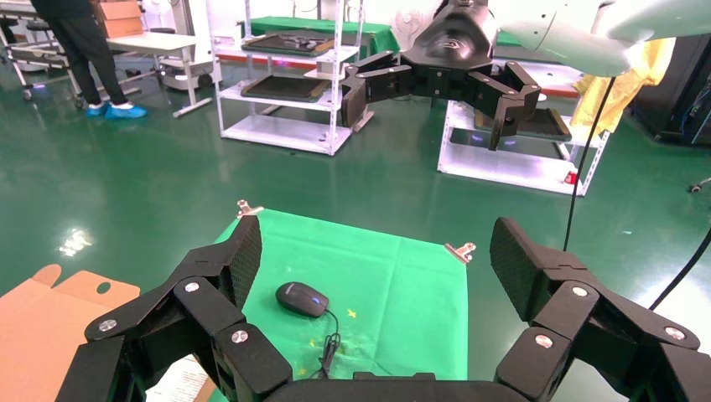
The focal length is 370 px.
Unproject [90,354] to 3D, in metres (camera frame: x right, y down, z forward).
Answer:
(-0.060, 0.034, 0.082)

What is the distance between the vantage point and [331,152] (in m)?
2.622

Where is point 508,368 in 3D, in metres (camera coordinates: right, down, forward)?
(0.032, 0.035, 0.077)

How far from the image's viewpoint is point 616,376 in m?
0.099

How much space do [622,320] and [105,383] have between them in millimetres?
126

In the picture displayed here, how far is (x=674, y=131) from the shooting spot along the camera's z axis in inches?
118.54

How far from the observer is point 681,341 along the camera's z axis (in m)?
0.088

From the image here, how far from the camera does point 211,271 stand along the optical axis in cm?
11.5

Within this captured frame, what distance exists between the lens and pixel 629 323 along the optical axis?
0.095 meters

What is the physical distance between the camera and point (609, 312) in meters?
0.102

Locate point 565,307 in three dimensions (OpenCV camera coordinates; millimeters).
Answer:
(56, 27, 97)

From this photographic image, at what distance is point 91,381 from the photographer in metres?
0.075

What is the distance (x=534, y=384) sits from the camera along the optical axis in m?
0.073

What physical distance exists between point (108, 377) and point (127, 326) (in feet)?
0.055
